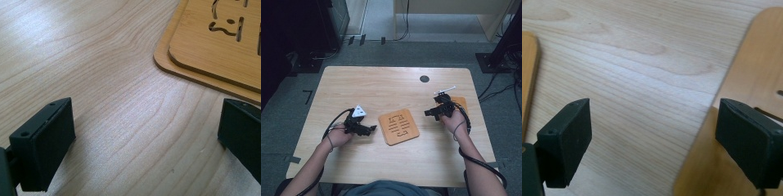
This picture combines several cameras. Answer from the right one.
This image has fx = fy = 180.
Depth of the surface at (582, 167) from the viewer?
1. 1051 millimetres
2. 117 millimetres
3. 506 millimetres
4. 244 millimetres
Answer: 2.
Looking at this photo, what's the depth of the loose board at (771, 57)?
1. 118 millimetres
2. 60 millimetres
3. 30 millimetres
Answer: 1.
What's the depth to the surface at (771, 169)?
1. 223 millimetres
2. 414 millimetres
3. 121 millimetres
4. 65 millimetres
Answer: 4.
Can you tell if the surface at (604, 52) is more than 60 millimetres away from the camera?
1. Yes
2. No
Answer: 1.
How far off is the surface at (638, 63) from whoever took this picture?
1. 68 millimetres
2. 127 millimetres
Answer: 2.
